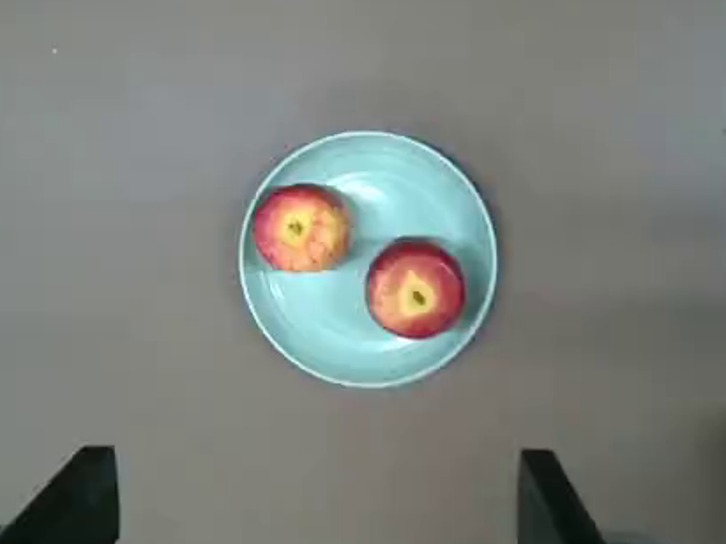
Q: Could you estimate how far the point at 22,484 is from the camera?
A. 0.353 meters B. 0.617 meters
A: B
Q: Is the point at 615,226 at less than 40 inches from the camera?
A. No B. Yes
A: B
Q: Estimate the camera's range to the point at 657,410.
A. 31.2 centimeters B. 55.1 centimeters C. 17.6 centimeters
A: B
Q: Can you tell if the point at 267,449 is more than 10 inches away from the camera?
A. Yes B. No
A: A
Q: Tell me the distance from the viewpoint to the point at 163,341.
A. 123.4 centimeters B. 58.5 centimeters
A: B
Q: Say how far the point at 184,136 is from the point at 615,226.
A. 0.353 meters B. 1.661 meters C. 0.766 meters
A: A
